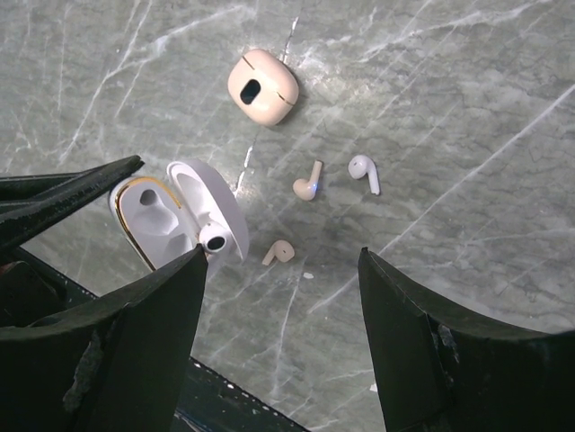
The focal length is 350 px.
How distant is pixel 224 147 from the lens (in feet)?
0.979

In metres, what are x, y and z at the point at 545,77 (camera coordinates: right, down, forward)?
(0.158, -0.085, 0.220)

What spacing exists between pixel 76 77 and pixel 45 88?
4.4 cm

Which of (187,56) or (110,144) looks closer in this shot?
(187,56)

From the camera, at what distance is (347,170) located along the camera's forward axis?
0.882 feet

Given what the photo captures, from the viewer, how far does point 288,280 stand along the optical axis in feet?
0.977

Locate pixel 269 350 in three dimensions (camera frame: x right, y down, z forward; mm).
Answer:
(-22, 121, 314)

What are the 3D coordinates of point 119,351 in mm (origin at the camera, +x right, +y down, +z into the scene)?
(-38, 30, 77)

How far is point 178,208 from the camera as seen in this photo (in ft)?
0.474

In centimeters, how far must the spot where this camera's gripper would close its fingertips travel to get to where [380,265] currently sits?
4.5

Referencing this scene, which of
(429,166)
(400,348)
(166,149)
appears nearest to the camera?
(400,348)

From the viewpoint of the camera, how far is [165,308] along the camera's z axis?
103mm

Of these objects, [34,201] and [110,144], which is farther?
[110,144]

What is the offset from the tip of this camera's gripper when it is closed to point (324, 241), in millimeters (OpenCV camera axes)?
(30, 3, 133)

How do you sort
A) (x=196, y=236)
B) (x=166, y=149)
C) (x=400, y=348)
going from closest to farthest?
(x=400, y=348) < (x=196, y=236) < (x=166, y=149)

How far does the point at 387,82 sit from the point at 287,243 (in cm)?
14.2

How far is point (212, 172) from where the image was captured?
5.92 inches

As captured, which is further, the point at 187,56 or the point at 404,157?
the point at 187,56

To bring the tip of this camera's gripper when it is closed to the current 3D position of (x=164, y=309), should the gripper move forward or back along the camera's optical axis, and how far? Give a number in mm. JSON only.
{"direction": "back", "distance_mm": 47}

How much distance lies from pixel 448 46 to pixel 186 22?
0.680 feet

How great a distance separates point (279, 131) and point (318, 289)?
131 millimetres

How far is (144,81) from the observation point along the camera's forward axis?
0.314 m

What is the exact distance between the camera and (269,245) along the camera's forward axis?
0.981 ft

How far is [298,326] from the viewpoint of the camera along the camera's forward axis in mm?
301

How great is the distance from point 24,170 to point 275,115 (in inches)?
11.99

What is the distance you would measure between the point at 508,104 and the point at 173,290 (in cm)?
23.3

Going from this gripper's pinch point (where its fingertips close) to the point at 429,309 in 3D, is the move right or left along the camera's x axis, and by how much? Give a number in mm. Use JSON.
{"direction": "right", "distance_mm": 38}
